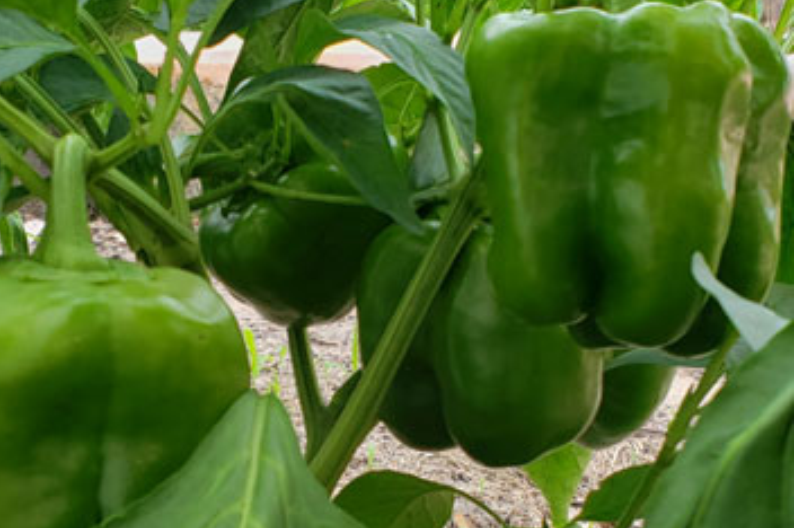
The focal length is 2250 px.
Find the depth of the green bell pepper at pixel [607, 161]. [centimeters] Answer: 58.7 centimeters
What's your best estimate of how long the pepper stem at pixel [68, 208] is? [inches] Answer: 1.4 inches
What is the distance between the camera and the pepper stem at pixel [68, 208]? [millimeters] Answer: 575 millimeters
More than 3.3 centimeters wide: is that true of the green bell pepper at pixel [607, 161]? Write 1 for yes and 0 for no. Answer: 1
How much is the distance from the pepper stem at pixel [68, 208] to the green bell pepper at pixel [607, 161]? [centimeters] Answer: 14.1 centimeters
